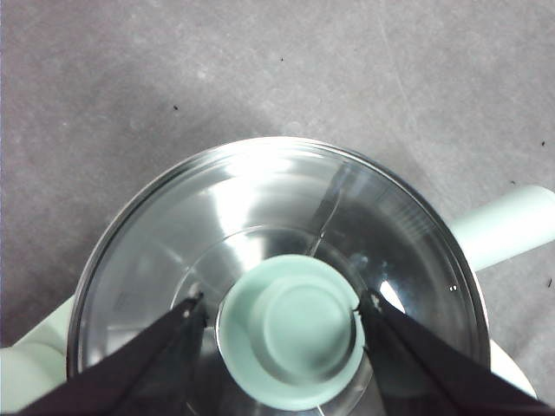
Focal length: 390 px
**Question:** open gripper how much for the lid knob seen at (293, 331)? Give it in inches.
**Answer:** Best guess: 1.9 inches.

